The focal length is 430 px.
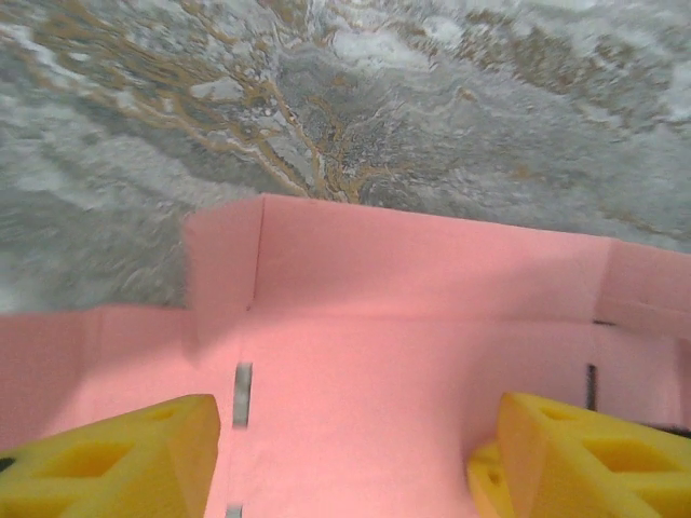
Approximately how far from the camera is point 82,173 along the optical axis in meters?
0.128

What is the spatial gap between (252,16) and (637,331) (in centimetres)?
20.6

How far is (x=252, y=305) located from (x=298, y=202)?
3.8 cm

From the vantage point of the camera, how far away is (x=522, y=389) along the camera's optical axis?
170 mm

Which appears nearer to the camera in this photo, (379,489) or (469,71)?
(379,489)

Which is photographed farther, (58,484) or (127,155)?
(127,155)

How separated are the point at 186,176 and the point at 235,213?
23 mm

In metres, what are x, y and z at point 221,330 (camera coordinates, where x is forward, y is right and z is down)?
(0.137, -0.042, 0.023)

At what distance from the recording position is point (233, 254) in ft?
0.437

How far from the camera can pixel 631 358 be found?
7.39 inches

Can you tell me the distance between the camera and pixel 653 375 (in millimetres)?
191

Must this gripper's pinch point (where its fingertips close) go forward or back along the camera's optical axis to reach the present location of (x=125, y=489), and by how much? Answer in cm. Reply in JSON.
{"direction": "back", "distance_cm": 3.5}

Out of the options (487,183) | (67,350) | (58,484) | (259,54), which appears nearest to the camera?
(58,484)

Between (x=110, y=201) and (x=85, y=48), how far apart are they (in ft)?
0.159

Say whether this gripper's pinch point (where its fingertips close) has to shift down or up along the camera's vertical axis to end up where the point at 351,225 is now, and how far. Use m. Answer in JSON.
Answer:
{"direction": "up", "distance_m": 0.047}

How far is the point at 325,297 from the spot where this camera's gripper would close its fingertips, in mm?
60

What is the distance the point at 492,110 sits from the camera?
17.5 cm

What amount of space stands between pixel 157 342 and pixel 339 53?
0.119 m

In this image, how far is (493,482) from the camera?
143mm

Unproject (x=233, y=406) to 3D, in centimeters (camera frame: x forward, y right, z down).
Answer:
(13.7, -3.8, 4.8)

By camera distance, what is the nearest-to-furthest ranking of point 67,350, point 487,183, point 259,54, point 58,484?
point 58,484 → point 67,350 → point 259,54 → point 487,183

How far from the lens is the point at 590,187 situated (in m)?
0.189

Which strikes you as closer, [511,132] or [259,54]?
[259,54]

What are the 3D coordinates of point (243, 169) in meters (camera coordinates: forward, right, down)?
(0.143, -0.036, -0.030)

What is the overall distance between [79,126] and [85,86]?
0.013 m

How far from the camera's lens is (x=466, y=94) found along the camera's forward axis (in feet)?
0.564

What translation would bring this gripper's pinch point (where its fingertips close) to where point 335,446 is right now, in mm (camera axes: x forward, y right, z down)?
(53, -7, 29)
